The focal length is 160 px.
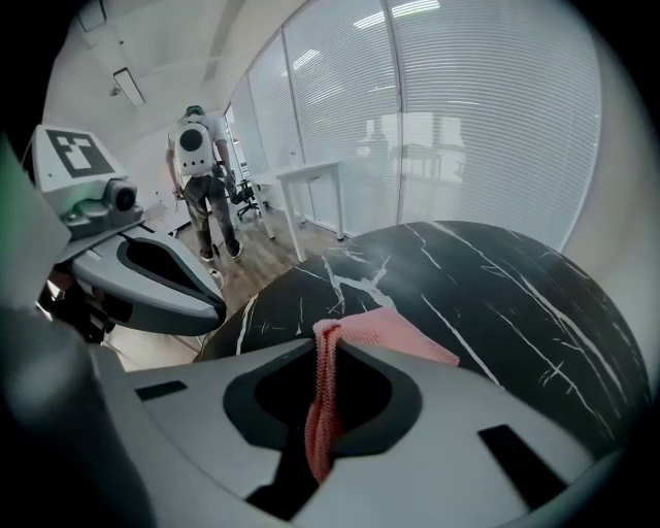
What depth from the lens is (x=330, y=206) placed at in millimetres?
1596

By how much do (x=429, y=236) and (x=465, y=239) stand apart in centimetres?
7.0

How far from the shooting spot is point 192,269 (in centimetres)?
9.7

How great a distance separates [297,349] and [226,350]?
0.111 metres

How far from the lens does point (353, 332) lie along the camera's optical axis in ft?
0.378

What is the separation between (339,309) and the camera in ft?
0.534

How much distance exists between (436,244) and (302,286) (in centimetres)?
21.9

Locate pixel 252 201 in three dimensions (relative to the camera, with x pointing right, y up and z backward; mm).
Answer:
(-1461, 1156, -2677)

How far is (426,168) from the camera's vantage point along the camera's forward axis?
0.766 m

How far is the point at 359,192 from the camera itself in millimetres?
1235

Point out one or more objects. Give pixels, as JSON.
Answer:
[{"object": "cloth", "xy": [396, 332]}, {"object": "person", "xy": [199, 165]}]

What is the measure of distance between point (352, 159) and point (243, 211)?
229.6cm

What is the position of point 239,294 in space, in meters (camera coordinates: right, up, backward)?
(-0.745, -0.268, -1.184)

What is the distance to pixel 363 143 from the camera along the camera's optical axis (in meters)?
0.965

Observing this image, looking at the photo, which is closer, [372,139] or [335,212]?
[372,139]

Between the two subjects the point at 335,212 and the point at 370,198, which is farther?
the point at 335,212

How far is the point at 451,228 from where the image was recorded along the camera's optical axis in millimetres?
257

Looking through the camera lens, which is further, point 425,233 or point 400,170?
point 400,170
